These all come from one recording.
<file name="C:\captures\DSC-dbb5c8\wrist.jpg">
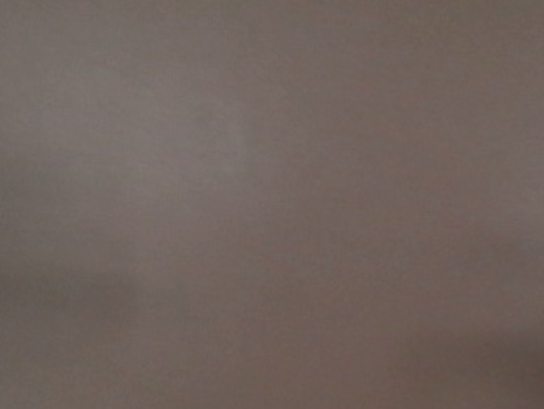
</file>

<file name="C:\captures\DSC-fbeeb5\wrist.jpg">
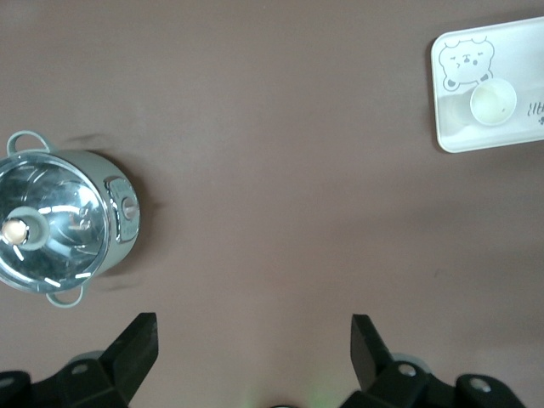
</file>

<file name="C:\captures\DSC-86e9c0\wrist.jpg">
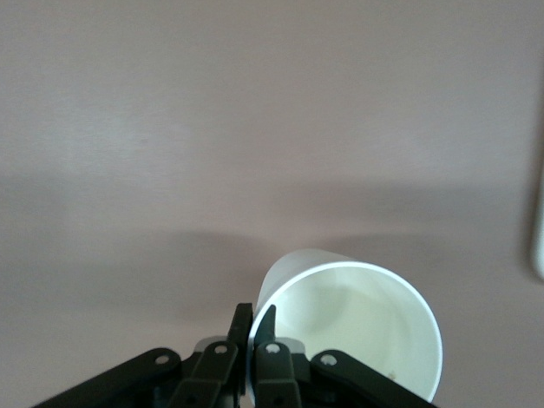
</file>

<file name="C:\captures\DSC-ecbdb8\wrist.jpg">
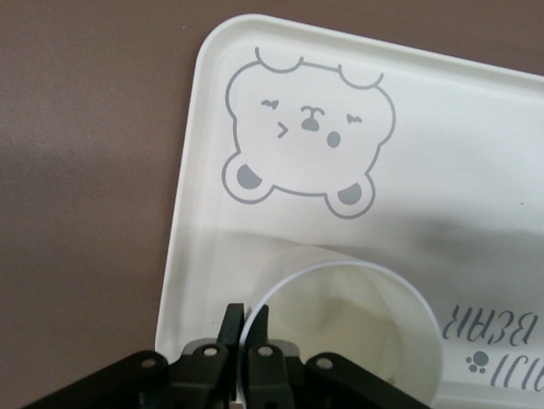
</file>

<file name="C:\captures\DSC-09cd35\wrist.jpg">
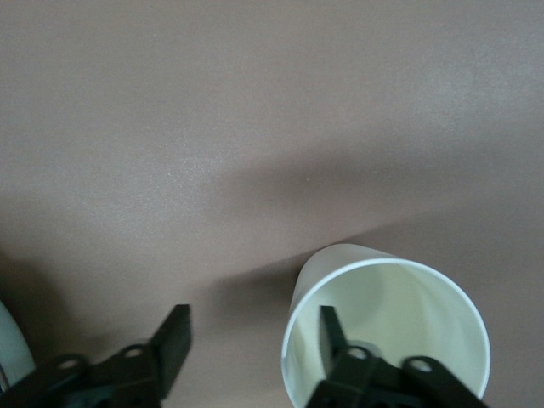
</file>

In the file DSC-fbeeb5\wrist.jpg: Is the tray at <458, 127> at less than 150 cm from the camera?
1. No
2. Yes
2.

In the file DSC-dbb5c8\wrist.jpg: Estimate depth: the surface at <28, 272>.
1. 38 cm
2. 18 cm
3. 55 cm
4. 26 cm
3.

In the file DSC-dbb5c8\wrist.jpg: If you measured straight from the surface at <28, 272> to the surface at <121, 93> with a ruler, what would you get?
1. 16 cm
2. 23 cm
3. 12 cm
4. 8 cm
1.

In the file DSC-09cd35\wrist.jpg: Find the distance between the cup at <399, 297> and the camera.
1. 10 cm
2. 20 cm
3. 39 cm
2.

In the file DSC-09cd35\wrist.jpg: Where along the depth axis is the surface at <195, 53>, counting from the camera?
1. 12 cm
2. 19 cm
2.

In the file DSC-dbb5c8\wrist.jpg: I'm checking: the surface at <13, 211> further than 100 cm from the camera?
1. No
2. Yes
1.

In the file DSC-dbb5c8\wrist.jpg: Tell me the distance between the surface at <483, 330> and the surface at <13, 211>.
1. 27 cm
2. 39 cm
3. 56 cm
2.

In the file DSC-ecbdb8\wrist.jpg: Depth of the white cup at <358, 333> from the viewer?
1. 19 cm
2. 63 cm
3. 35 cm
1.

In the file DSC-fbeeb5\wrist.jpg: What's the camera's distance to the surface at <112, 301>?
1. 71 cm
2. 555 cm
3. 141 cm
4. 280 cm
1.

